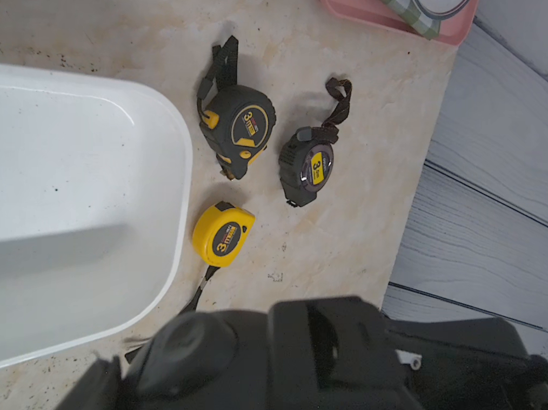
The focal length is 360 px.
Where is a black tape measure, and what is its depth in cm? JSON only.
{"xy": [237, 118], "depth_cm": 30.1}
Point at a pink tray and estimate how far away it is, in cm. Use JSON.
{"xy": [349, 1], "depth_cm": 36.0}
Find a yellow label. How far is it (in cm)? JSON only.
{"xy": [316, 158], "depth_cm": 36.9}
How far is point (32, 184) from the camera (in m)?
0.253
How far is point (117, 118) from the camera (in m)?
0.275
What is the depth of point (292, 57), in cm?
35.8
